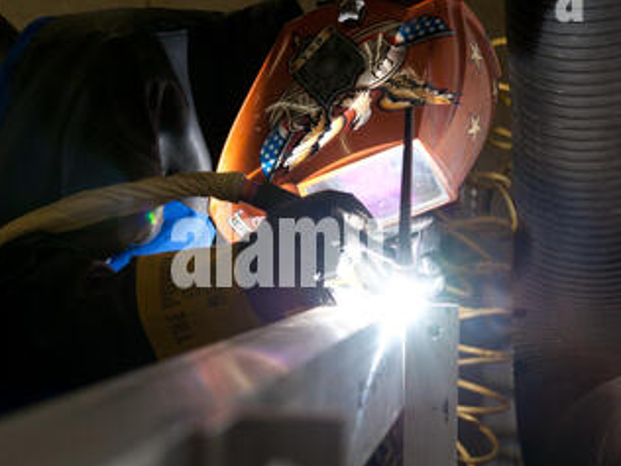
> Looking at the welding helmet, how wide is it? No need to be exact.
~208 mm.
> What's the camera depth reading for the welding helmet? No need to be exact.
~643 mm.
